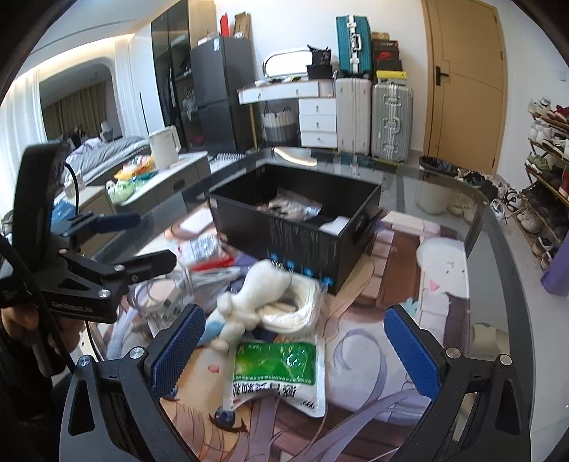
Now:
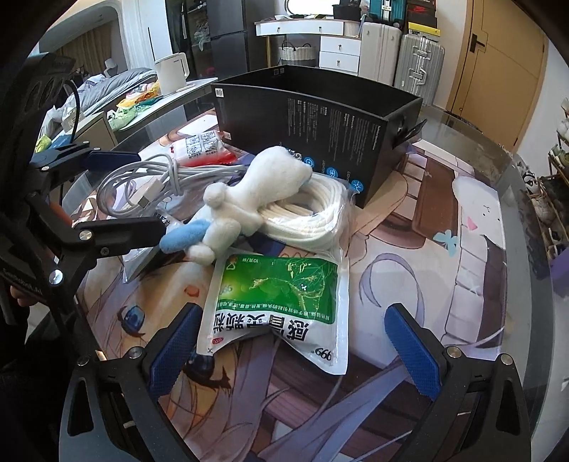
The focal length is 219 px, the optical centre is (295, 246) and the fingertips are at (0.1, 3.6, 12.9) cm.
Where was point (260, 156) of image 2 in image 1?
[252, 270]
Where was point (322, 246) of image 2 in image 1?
[303, 333]
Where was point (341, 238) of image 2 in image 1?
[317, 326]
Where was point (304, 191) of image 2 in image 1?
[289, 290]
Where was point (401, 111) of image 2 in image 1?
[359, 212]
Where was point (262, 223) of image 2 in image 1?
[260, 321]
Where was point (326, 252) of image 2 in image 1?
[307, 336]
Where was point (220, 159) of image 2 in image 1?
[221, 262]
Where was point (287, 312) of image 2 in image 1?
[281, 379]
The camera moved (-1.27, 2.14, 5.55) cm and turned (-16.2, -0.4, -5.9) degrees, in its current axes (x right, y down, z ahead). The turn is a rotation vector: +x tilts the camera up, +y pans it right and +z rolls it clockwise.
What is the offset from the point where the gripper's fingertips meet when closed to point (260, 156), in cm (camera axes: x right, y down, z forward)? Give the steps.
Match in image 1: (252, 270)
Lens distortion: too large to triangulate
Depth by eye ≈ 12.8 cm
Right of the camera ≈ -2.2 cm
Down from the camera ≈ -5.7 cm
From the fingertips = (right, down, depth) - fingertips = (-2.2, -5.7, 12.8) - (0.1, 3.6, 12.9) = (-2.3, -9.3, -0.1) cm
Between the fingers? no
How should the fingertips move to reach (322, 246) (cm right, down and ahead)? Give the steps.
Match in image 1: (303, 333)
Lens distortion: small
With the camera's turn undone = (303, 333) rotated by (16.2, 0.4, 5.9) degrees = (299, 267)
Parallax in x = 299 - 322 = -23 px
Pixels from centre = 299 - 295 = 4 px
Depth = (focal length * move right - pixels from centre * move ahead) / parallax = (219 * (-1.27) - 4 * 5.55) / (-23) = (-278.13 - 22.2) / (-23) = -300.33 / (-23) = 13.1 cm
Right of the camera = (x - centre x) * depth / focal length = (322 - 295) * 13.1 / 219 = 1.6 cm
Down from the camera = (y - centre y) * depth / focal length = (246 - 246) * 13.1 / 219 = 0.0 cm
From the fingertips = (right, down, depth) - fingertips = (1.6, 0.0, 13.1) - (0.1, 3.6, 12.9) = (1.5, -3.6, 0.2) cm
Between the fingers? no
